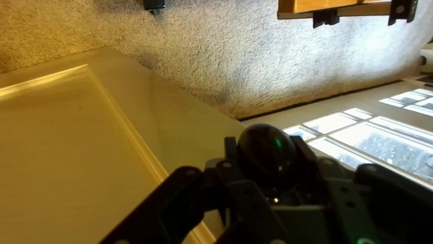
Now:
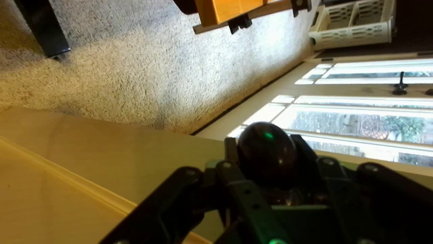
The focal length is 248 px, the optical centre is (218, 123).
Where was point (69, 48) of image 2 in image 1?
[164, 5]
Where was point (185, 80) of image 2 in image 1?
[260, 64]
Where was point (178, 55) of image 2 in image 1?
[261, 37]
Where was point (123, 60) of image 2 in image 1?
[208, 28]
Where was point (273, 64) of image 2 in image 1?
[362, 73]
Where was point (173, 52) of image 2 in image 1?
[257, 32]
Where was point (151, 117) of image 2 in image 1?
[216, 88]
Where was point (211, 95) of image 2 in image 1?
[281, 86]
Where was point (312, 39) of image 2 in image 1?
[422, 58]
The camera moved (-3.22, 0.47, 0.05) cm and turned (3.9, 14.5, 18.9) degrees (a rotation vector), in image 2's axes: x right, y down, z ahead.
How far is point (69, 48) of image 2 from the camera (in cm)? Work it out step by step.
Same point in image 1: (164, 5)
Lens distortion: small
Without the rotation = (164, 5) rotated by (-3.9, -14.5, -18.9) degrees = (59, 49)
Parallax in x = 59 − 69 = -10 px
Pixels from centre = 59 − 218 = -159 px
Depth = (focal length × move right − pixels from centre × move ahead) ÷ parallax = (248 × (-3.22) − (-159) × 0.05) ÷ (-10) = (-798.56 − (-7.95)) ÷ (-10) = -790.61 ÷ (-10) = 79.1 cm
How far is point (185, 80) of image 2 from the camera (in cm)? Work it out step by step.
Same point in image 1: (260, 64)
Lens distortion: small
Without the rotation = (260, 64) rotated by (-3.9, -14.5, -18.9) degrees = (179, 81)
Parallax in x = 179 − 185 = -6 px, too small to triangulate
Depth ≈ 132.8 cm
